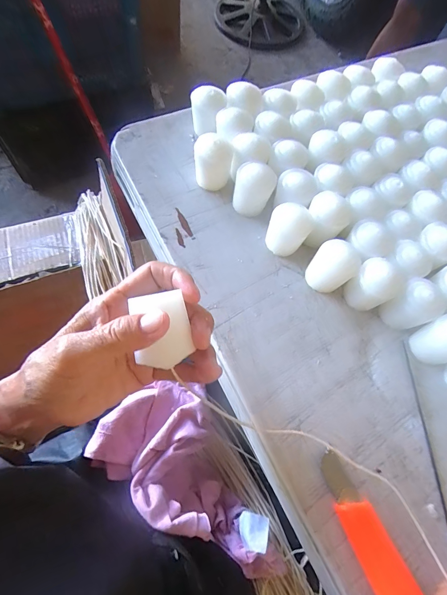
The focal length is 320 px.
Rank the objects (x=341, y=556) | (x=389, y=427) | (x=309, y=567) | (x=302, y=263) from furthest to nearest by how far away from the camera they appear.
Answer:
(x=309, y=567)
(x=302, y=263)
(x=389, y=427)
(x=341, y=556)

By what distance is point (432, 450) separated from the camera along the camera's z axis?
26.1cm

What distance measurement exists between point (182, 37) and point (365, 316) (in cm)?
185.0

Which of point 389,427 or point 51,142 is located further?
point 51,142

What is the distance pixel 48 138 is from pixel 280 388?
1.328m

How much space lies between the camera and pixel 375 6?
1468 mm

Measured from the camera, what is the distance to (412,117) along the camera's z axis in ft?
1.159

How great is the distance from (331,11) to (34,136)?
5.566ft

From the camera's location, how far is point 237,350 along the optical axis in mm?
279

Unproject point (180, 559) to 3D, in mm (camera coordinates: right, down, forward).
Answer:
(-39, 243, 293)

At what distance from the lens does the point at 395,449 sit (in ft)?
0.848

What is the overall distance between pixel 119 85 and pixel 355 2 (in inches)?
52.37

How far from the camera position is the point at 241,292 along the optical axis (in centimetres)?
29.6

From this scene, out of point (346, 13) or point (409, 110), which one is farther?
point (346, 13)

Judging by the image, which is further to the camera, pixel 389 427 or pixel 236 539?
pixel 236 539

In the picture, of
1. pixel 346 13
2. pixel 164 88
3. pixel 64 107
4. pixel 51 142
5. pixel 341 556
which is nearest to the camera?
pixel 341 556

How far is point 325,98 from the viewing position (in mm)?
353

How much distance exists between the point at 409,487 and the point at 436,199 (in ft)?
0.860

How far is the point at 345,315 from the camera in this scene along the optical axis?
29.9 centimetres

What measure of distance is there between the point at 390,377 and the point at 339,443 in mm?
77

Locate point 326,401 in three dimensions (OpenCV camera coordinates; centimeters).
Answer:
(8.7, 8.8, 26.7)

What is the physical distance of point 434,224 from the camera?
0.299 metres

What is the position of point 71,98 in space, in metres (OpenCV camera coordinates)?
(-0.481, -0.630, 1.000)
